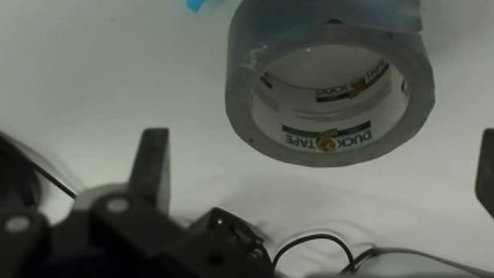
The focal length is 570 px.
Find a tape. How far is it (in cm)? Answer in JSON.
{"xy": [328, 70], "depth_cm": 33.7}
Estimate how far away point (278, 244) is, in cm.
49.0
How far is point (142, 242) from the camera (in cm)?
10.2
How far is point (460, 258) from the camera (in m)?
0.489
